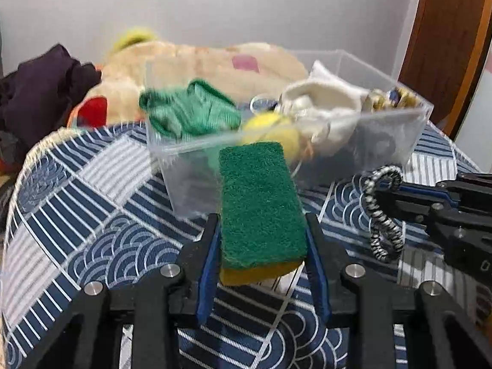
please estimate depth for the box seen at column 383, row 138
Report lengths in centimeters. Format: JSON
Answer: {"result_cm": 22}
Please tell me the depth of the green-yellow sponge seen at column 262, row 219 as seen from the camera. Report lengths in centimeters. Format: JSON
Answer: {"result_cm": 11}
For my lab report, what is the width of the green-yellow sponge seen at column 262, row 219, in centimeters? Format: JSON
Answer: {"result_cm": 3}
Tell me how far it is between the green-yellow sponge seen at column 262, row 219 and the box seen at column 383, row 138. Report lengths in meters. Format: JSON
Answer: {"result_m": 0.16}
